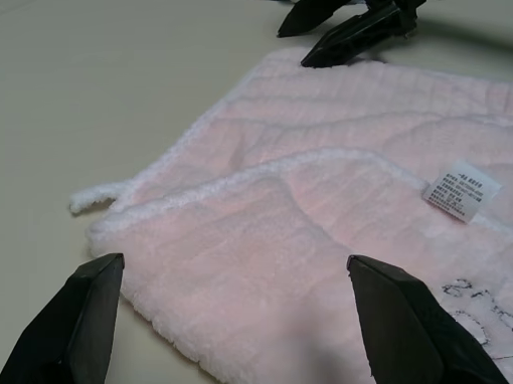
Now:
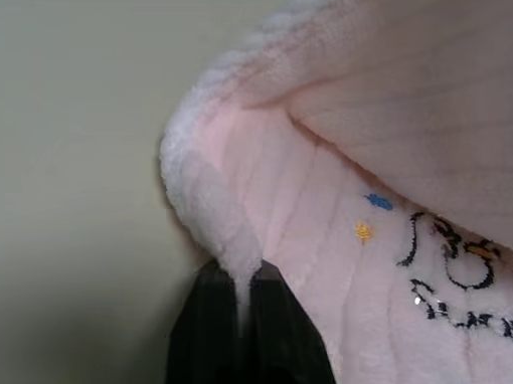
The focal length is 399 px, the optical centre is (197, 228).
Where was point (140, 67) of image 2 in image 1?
[107, 66]
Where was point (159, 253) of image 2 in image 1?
[145, 124]
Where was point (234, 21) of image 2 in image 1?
[148, 35]
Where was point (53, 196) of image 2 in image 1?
[90, 118]
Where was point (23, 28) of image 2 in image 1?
[41, 66]
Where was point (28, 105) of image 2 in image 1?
[62, 93]
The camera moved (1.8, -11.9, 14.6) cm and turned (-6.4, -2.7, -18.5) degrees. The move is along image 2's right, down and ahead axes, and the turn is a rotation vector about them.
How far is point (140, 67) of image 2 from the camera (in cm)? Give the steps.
Same point in image 1: (107, 66)
Lens distortion: small
Corrected for the turn = (107, 66) rotated by (6.4, 2.7, 18.5) degrees = (188, -5)
Shift in y = -5 − 67 = -72 px
Pixels from centre = -5 − 228 = -233 px
Depth = (focal length × move down − pixels from centre × move ahead) ÷ shift = (399 × (-11.9) − (-233) × 14.6) ÷ (-72) = (-4748.1 − (-3401.8)) ÷ (-72) = -1346.3 ÷ (-72) = 18.7 cm
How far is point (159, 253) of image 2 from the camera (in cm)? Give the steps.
Same point in image 1: (145, 124)
Lens distortion: small
Corrected for the turn = (145, 124) rotated by (6.4, 2.7, 18.5) degrees = (206, 67)
Shift in y = 67 − 253 = -186 px
Pixels from centre = 67 − 228 = -161 px
Depth = (focal length × move down − pixels from centre × move ahead) ÷ shift = (399 × (-11.9) − (-161) × 14.6) ÷ (-186) = (-4748.1 − (-2350.6)) ÷ (-186) = -2397.5 ÷ (-186) = 12.9 cm
